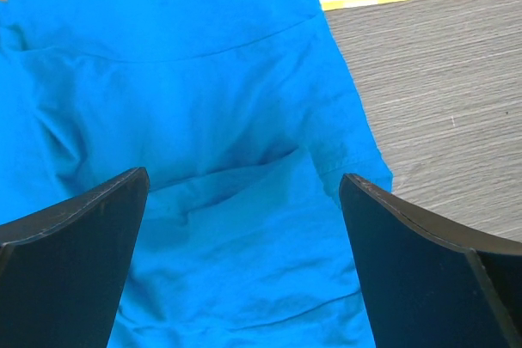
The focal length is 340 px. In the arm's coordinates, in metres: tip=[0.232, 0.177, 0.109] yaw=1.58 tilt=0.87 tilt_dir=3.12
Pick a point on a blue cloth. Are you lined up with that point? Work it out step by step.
Blue cloth: pixel (179, 56)
Where the gripper would land if lowered straight down: (239, 166)
Gap right in the image ≈ -0.043 m
Gap up in the image ≈ 0.077 m
Image right, in the arm's axes = (cos(yaw), sin(yaw)) = (cos(1.58), sin(1.58)) = (-0.009, 1.000)
Image up, in the arm's axes = (-sin(yaw), cos(yaw)) = (-1.000, -0.009)
Move = gap right × image right + gap up × image up = -0.043 × (-0.009, 1.000) + 0.077 × (-1.000, -0.009) = (-0.077, -0.044) m
Target = tip + move = (0.232, 0.177) + (-0.077, -0.044) = (0.155, 0.133) m
Length of the move = √((-0.077)² + (-0.044)²) = 0.089 m
Lined up (within 0.02 m)? 0.089 ≥ 0.02, so no
